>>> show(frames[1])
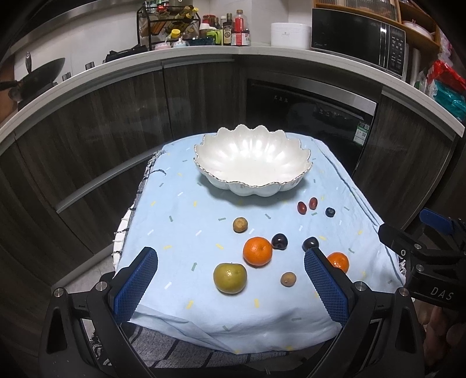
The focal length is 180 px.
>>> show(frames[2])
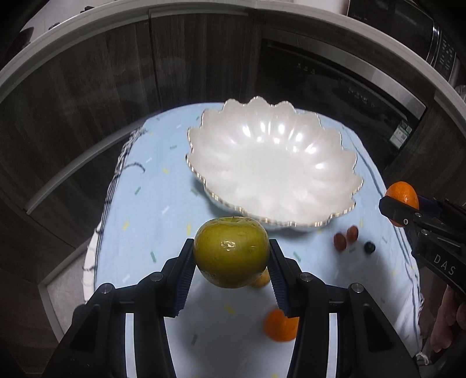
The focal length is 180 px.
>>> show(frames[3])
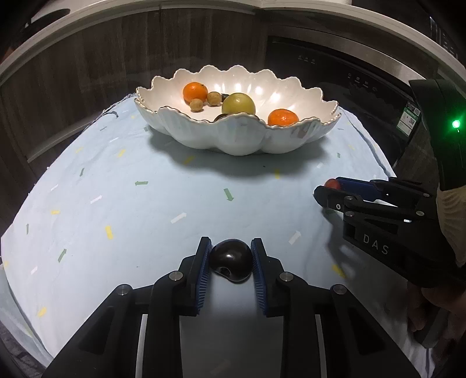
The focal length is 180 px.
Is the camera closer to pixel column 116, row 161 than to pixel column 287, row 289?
No
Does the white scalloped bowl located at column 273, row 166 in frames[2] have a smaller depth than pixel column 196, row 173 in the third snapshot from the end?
Yes
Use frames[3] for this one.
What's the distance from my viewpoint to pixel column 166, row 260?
0.119 meters
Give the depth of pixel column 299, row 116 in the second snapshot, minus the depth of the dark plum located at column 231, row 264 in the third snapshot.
0.222 meters
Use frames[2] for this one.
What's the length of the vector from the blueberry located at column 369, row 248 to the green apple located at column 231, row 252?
0.267 meters
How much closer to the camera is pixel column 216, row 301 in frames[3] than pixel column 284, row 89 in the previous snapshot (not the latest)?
0.445 meters
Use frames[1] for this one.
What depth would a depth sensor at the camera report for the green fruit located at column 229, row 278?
0.222 meters
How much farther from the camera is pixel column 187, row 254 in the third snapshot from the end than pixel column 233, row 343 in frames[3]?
0.208 meters
